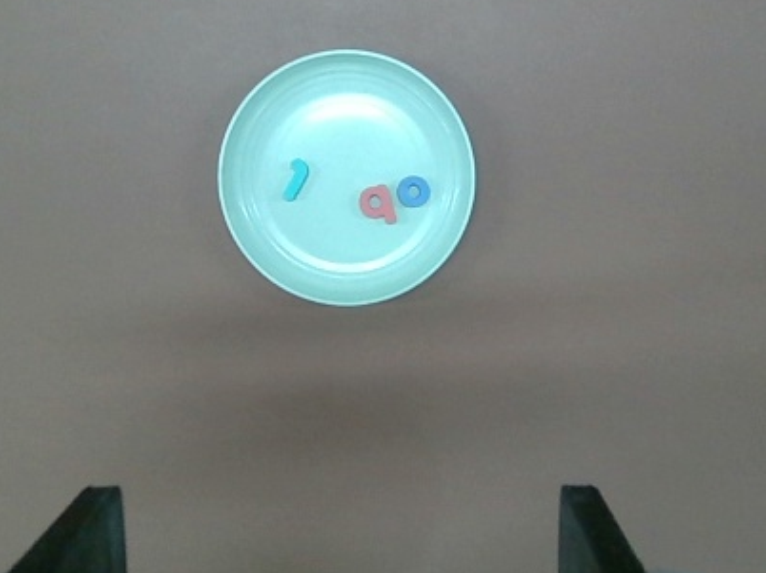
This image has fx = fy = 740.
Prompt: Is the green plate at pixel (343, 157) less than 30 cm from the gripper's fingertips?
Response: no

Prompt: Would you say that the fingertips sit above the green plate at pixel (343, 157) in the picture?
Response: no

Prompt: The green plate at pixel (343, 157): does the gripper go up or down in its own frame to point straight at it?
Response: up

